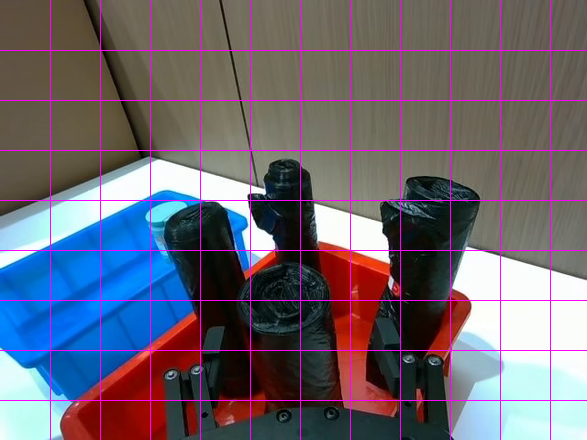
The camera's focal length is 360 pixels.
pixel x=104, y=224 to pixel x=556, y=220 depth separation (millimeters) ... 100
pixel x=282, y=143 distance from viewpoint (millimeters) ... 568
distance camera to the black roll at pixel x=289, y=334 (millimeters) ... 143
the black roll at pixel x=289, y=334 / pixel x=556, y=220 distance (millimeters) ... 346
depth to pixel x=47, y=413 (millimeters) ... 312
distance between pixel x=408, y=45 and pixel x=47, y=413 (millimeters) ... 489
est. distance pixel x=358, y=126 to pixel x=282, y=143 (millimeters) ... 145
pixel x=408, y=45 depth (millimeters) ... 374
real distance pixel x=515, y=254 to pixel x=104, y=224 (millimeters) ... 496
